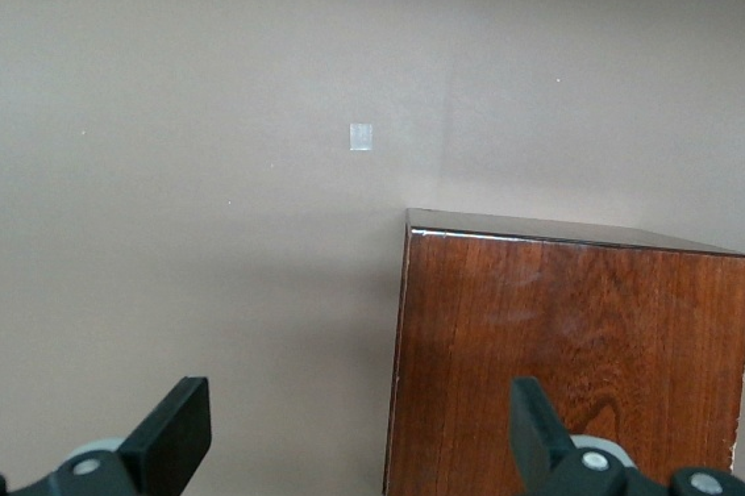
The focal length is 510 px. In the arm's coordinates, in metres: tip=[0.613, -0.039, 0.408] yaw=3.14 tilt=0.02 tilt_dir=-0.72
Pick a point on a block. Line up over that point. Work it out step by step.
Block: pixel (628, 321)
Where the gripper would land: (390, 230)
Gap right in the image: about 0.178 m
Gap up in the image: about -0.045 m
Image right, in the arm's axes = (cos(yaw), sin(yaw)) = (cos(3.14), sin(3.14)) = (-1.000, 0.002)
Image up, in the arm's axes = (-sin(yaw), cos(yaw)) = (-0.002, -1.000)
Move = gap right * image right + gap up * image up = 0.178 * (-1.000, 0.002) + (-0.045) * (-0.002, -1.000) = (-0.178, 0.045) m
Goal = tip + move = (0.613, -0.039) + (-0.178, 0.045) = (0.435, 0.006) m
Distance to move = sqrt((-0.178)^2 + 0.045^2) = 0.184 m
Lined up already (within 0.02 m)? 0.184 >= 0.02, so no
